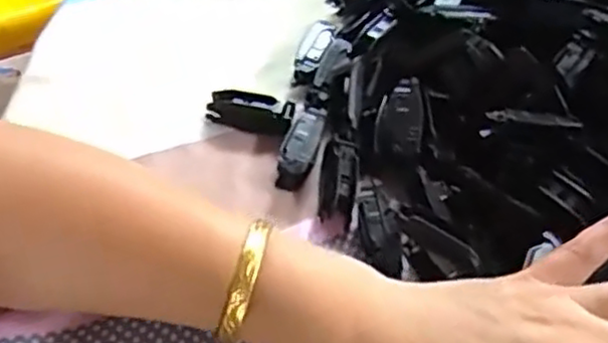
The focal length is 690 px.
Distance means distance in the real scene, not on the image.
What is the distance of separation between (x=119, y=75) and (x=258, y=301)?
8.57 inches

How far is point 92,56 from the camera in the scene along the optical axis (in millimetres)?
426

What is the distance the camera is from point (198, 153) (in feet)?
1.232

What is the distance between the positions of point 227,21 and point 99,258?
0.727ft

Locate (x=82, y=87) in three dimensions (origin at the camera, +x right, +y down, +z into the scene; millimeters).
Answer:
(-137, -52, 416)

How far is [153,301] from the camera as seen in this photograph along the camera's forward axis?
29.0cm

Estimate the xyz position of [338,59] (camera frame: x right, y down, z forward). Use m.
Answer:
(0.020, -0.065, 0.404)

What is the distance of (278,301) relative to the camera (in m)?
0.265

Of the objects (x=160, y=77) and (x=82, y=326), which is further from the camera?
(x=160, y=77)

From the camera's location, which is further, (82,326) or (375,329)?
(82,326)

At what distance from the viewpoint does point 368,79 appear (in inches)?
15.41

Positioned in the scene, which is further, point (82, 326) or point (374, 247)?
point (374, 247)

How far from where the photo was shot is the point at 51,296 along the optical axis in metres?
0.287

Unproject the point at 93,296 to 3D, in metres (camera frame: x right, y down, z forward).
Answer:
(-0.089, 0.053, 0.287)

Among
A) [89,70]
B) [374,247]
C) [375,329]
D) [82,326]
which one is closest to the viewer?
[375,329]

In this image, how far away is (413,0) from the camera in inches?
16.48

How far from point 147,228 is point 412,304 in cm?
10.8

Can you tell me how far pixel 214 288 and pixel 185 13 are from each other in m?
0.233

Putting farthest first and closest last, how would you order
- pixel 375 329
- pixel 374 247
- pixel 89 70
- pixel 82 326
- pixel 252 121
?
pixel 89 70 → pixel 252 121 → pixel 374 247 → pixel 82 326 → pixel 375 329

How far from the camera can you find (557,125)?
0.355m

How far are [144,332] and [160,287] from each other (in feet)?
0.108

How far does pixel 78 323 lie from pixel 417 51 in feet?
0.749

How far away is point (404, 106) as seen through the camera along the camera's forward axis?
375 mm
